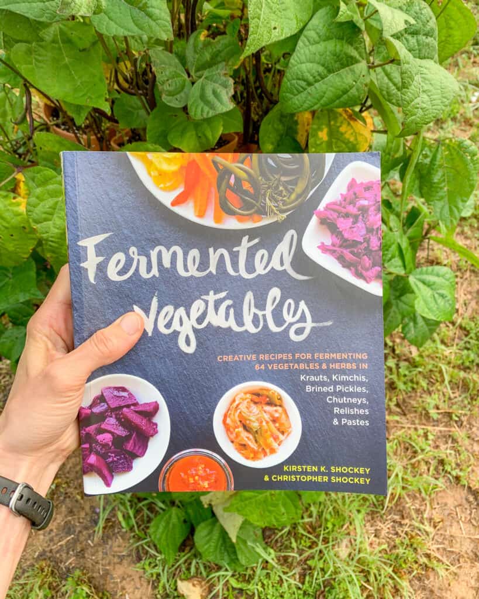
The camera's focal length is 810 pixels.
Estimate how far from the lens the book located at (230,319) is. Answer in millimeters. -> It's roughly 539 mm from the lens.
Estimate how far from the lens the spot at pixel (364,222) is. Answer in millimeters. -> It's roughly 534 mm from the lens.
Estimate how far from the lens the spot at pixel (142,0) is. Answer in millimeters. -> It's roughly 466 mm from the lens.
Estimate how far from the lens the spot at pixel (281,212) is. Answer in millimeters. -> It's roughly 531 mm from the lens.
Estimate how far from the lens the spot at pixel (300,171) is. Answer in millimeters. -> It's roughly 527 mm from the lens.
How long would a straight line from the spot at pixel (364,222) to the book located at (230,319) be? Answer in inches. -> 4 in or so.
